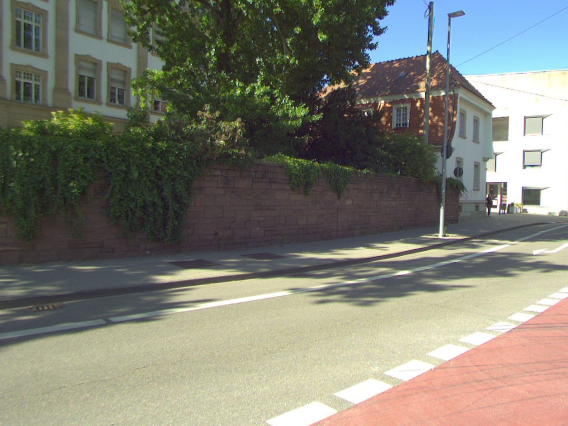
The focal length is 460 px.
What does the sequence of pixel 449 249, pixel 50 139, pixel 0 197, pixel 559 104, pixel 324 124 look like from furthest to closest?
1. pixel 559 104
2. pixel 324 124
3. pixel 449 249
4. pixel 50 139
5. pixel 0 197

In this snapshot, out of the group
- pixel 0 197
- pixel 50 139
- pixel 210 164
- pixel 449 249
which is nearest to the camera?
pixel 0 197

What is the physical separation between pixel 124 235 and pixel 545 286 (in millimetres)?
8721

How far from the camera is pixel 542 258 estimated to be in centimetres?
1209

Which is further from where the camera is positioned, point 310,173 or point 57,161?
point 310,173

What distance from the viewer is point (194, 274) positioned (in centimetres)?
894

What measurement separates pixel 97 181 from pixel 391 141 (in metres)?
15.1

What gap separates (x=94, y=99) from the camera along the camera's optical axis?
3197 centimetres

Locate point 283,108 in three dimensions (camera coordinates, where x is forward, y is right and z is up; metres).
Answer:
(15.37, -0.02, 3.41)

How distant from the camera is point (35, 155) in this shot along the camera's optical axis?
30.9ft

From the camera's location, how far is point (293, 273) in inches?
398

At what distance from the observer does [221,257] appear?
1087cm

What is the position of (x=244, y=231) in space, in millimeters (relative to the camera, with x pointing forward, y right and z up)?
(12787, -1067, -483)

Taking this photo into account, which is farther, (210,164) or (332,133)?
(332,133)

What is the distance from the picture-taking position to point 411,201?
68.1ft

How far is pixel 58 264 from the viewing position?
9.52 metres

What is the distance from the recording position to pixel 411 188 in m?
20.7

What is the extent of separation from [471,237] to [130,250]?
13.5 m

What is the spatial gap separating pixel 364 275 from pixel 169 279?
3.95m

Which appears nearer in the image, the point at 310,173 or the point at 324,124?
the point at 310,173

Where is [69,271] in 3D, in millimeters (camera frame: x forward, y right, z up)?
(8767, -3986, -1051)

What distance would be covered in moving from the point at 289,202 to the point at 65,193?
20.9 feet

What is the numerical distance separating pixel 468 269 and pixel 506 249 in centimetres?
499
